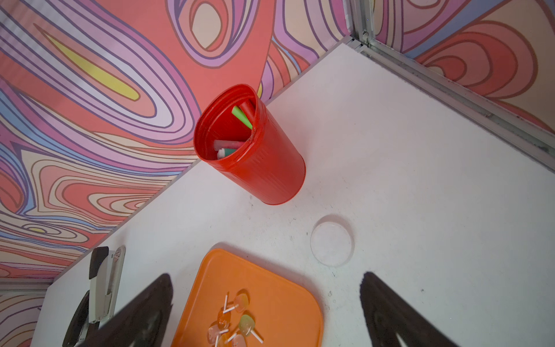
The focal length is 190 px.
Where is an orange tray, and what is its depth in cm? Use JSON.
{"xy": [284, 308], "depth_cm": 26.3}
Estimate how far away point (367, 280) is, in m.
0.089
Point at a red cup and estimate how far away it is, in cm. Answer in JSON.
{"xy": [264, 166], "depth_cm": 24.9}
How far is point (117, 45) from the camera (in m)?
0.337
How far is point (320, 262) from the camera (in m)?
0.266
